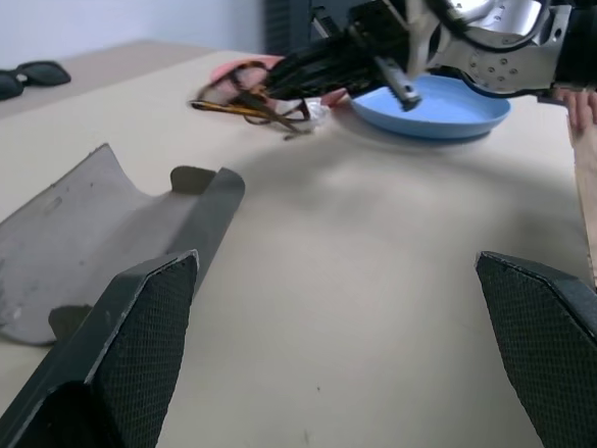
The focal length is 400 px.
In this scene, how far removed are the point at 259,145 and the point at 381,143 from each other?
0.13 metres

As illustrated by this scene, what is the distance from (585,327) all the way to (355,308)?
174mm

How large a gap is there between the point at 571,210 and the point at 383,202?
0.16m

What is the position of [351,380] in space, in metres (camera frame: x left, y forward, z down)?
(-0.026, 0.193, 0.075)

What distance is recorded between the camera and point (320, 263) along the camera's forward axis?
267mm

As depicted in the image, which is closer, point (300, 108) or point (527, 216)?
point (527, 216)

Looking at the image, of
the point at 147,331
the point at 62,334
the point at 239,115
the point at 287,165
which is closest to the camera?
the point at 147,331

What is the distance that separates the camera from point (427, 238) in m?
0.29

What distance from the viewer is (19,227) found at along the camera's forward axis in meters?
0.23

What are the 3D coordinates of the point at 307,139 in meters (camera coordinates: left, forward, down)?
(-0.010, 0.443, -0.093)

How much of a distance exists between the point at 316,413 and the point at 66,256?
0.18m

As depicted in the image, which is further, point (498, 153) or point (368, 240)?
point (498, 153)

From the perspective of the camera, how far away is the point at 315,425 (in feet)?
0.57

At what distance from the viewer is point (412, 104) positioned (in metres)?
0.30

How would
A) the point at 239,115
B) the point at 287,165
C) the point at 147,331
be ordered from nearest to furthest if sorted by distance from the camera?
the point at 147,331 → the point at 287,165 → the point at 239,115

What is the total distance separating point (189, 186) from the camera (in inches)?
12.61

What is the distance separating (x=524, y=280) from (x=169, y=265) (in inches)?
2.87

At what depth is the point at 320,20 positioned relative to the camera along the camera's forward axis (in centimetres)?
32.7

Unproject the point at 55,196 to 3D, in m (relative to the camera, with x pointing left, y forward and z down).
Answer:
(0.158, 0.261, -0.018)

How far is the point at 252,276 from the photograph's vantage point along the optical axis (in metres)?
0.26

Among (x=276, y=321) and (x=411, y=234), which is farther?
(x=411, y=234)

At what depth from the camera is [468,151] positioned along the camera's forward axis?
428 millimetres

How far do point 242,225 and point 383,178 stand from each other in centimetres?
14.5
